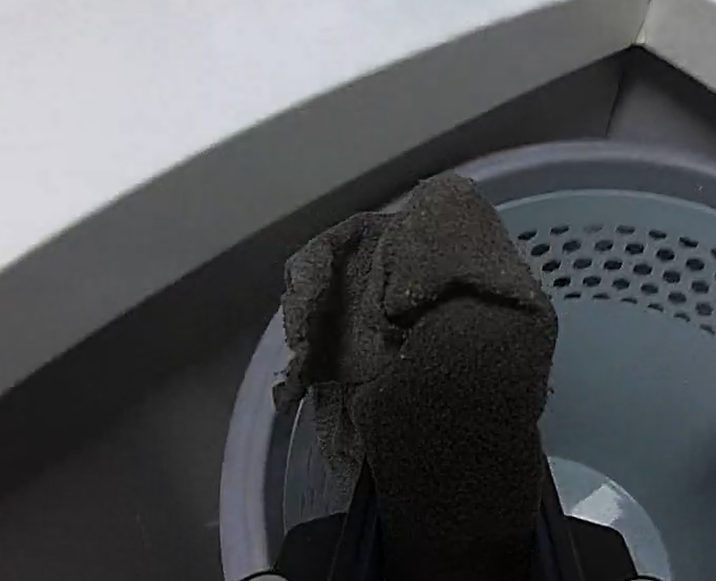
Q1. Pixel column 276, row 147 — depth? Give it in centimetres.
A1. It's about 16.3 cm away.

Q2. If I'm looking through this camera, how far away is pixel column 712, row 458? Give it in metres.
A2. Roughly 0.308 m.

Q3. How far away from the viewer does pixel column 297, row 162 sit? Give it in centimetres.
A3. Approximately 17.1 cm.

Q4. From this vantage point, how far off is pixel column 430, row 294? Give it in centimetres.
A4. Around 9.3 cm.

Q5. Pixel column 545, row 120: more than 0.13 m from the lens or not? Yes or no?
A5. yes

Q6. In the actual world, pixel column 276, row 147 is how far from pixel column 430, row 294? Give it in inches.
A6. It's about 3.3 in.

